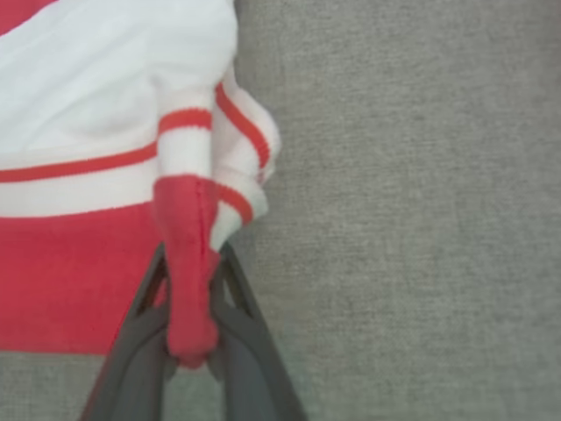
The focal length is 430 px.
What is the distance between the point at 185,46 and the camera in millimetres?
139

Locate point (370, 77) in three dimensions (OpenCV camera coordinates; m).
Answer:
(0.031, -0.047, 0.164)

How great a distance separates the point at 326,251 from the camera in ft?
0.474

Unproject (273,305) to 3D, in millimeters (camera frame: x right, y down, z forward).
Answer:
(-3, 31, 139)

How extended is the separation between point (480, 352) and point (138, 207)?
114mm

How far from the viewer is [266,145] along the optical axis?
0.142 m

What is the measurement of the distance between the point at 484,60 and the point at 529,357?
3.91 inches

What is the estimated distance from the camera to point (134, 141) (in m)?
0.140

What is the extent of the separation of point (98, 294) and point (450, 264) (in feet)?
0.374

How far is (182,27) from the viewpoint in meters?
0.143

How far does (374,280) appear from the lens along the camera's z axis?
0.142 metres

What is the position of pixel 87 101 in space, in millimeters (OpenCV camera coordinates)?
(-67, -39, 142)

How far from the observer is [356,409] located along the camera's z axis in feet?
0.434

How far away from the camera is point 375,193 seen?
0.493 ft

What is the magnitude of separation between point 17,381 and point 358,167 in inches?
5.45

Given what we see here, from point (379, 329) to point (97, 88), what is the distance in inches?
4.81

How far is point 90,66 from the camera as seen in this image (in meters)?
0.146

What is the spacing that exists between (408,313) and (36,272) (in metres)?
0.125
